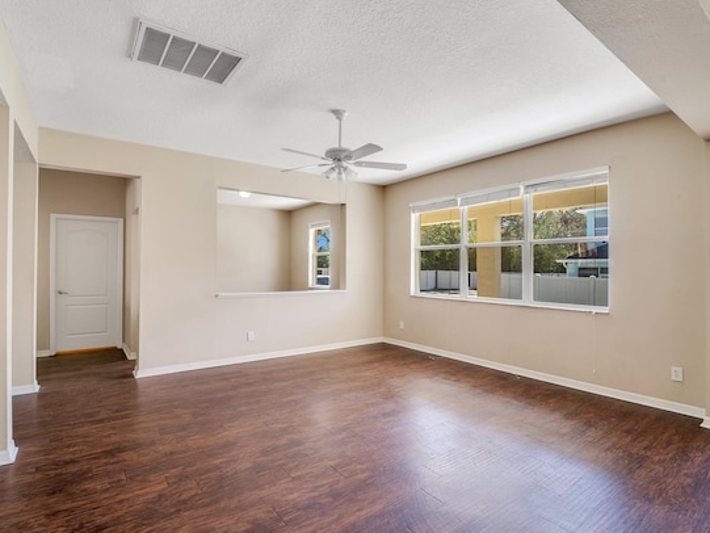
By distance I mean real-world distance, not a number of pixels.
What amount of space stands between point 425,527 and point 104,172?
4630 mm

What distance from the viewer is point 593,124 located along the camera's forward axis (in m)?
3.92

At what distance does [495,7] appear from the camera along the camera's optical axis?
210cm

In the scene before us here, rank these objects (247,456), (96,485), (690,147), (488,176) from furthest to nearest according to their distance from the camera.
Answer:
(488,176), (690,147), (247,456), (96,485)

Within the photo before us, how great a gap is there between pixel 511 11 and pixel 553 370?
12.3 feet

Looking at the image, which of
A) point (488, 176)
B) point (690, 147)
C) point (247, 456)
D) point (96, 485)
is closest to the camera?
point (96, 485)

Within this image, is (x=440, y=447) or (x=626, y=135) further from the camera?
(x=626, y=135)

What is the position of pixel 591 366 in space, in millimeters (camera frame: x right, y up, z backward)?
(2499, -1063, -4130)

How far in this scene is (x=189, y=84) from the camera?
2.95 m

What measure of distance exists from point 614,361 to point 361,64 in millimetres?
3759

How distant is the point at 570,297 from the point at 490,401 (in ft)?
5.20

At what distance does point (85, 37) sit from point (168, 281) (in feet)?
9.33

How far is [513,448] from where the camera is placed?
2.84 m

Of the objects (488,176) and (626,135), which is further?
(488,176)

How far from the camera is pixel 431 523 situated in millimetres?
1998

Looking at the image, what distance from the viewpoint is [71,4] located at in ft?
6.62

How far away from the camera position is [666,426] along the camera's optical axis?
3.27 m

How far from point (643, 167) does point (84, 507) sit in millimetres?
5154

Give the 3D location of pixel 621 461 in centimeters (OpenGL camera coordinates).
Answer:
(181, -133, -267)

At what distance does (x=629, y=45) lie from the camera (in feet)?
6.25

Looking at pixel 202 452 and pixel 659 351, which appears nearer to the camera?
pixel 202 452

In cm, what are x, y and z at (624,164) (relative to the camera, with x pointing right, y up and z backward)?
(270, 103, -389)

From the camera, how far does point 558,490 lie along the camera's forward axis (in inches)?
91.2
